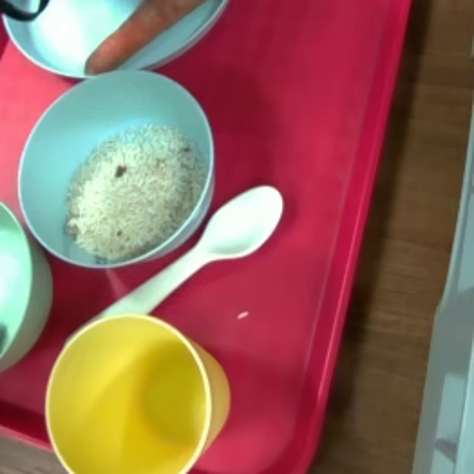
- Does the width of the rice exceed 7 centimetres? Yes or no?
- Yes
